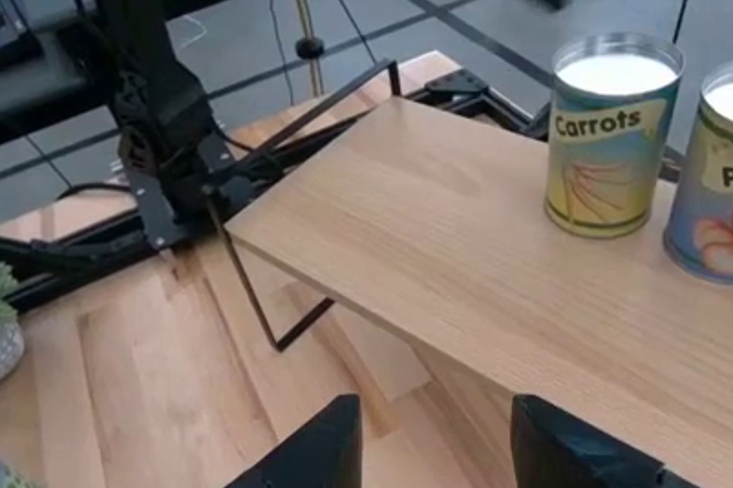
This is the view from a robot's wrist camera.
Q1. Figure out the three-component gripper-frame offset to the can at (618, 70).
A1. About 11.2 cm to the right, 6.7 cm up and 24.8 cm forward.

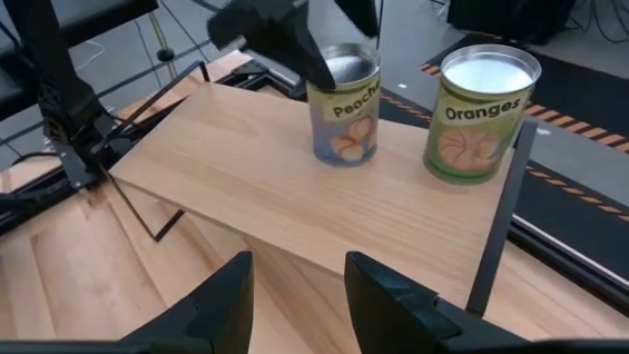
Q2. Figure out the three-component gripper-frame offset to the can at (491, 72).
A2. About 15.8 cm to the right, 5.2 cm up and 19.5 cm forward.

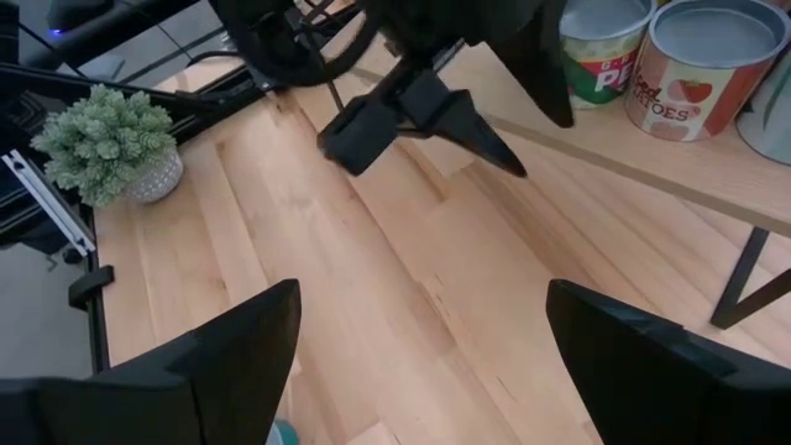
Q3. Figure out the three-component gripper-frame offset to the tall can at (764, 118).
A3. About 20.0 cm to the right, 3.3 cm up and 13.7 cm forward.

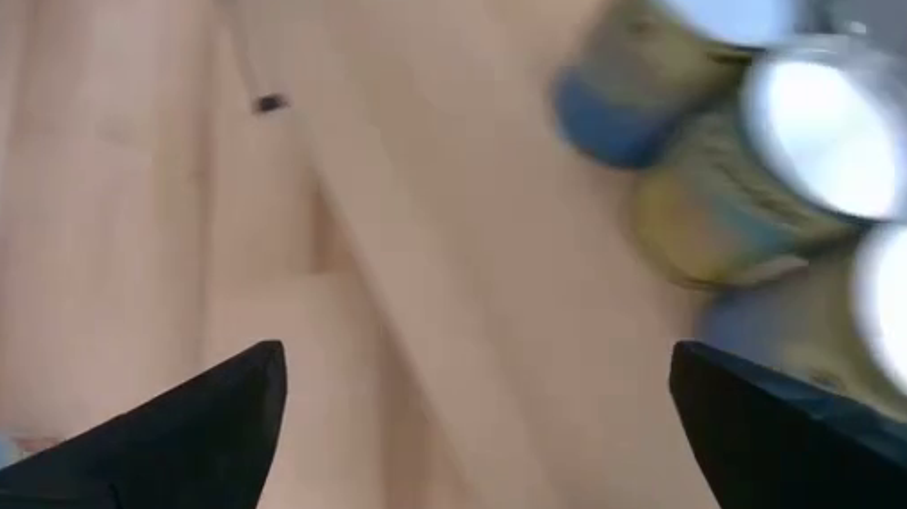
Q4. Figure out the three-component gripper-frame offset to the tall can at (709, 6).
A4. About 8.6 cm to the right, 6.9 cm up and 12.5 cm forward.

